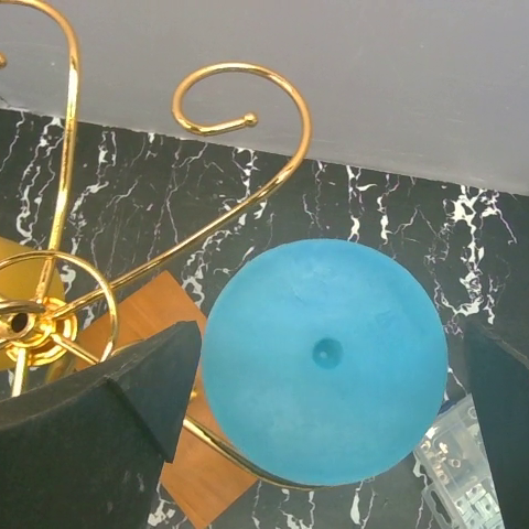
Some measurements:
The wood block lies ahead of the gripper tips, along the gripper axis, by 0.047 m.
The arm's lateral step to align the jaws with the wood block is 0.116 m left.
